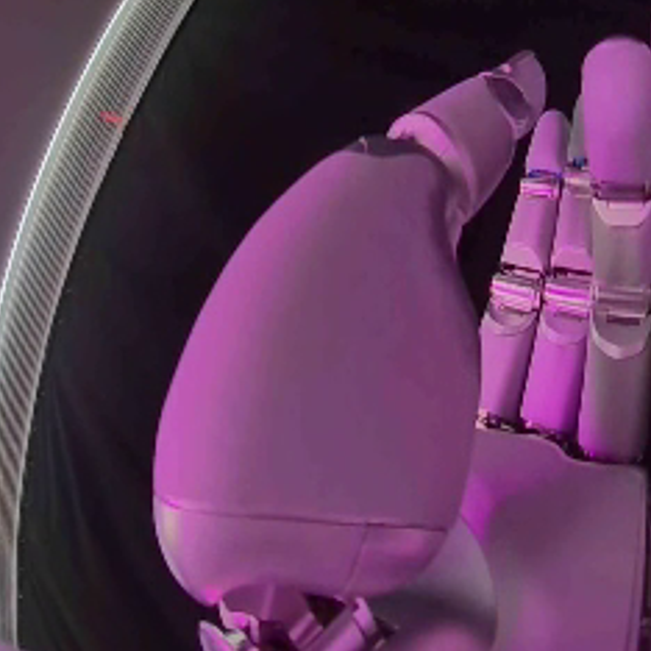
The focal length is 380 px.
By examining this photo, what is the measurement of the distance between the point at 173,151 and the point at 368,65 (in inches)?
26.30

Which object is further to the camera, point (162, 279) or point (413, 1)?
point (162, 279)

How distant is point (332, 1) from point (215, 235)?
59.3 centimetres

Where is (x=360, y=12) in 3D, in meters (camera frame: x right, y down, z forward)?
(0.055, -0.626, 0.810)

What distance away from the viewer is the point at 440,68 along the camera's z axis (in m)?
0.656

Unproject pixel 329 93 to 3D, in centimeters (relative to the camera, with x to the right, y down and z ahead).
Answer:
(-0.7, -42.5, 80.7)

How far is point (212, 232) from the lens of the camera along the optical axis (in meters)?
0.934

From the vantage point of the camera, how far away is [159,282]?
3.347ft

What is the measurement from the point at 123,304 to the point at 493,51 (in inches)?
44.44

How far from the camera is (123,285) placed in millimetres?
1111

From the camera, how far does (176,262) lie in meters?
0.991

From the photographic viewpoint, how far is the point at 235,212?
90.2 centimetres

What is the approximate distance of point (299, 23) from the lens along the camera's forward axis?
3.041 feet

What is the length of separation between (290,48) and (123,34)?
82.4 centimetres

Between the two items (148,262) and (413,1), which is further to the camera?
(148,262)

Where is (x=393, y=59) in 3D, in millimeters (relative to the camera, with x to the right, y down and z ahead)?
(131, -464, 725)

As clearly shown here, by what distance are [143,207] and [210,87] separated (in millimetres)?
362

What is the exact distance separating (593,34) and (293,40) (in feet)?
2.553

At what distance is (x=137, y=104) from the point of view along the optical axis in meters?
1.317

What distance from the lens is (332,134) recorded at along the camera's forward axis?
0.779 m
